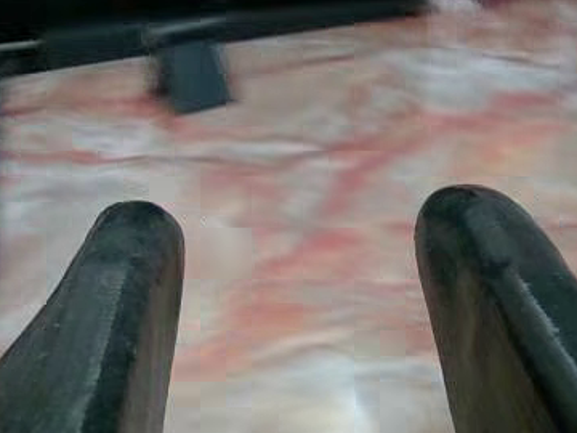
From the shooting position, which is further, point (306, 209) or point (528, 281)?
point (306, 209)

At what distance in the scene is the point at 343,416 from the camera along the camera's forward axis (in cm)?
27.8

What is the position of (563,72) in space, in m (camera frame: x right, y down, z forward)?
(0.289, -0.151, 0.689)

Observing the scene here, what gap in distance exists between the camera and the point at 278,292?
0.358 m

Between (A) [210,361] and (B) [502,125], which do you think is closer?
(A) [210,361]

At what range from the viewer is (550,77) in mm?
671

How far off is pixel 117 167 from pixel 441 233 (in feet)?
1.496

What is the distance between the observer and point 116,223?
9.2 cm

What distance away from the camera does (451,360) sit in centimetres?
9.4

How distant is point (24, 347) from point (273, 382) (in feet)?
0.792

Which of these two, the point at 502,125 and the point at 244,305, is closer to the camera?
the point at 244,305

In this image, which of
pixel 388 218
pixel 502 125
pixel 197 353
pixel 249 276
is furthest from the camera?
pixel 502 125

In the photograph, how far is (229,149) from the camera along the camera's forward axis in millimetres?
543

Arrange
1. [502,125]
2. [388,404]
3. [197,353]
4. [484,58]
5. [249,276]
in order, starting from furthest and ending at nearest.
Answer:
[484,58] > [502,125] > [249,276] > [197,353] > [388,404]

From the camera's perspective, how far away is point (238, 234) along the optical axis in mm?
417

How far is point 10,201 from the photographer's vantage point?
476 mm

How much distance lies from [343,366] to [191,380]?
0.233 feet

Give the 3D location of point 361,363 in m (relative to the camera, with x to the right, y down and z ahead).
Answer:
(0.034, 0.069, 0.306)

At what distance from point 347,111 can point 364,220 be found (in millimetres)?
212

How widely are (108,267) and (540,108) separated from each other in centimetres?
58.2

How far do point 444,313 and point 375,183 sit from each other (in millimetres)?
381

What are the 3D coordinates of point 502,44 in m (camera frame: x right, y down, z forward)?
(0.271, -0.219, 0.828)

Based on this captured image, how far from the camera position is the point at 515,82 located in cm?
66.4
